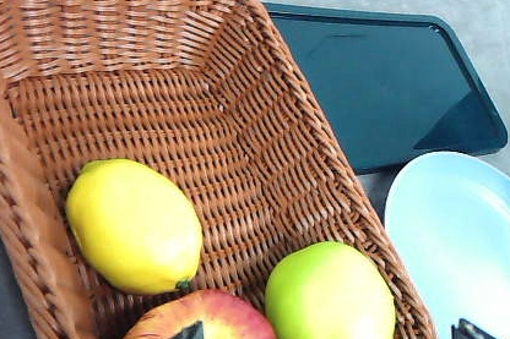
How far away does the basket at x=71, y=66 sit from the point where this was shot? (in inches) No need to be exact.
14
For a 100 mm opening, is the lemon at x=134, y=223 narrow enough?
yes
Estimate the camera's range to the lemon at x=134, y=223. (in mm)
270
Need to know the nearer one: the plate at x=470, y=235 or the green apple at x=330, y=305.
green apple
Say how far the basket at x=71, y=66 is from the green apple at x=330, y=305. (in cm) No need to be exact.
22
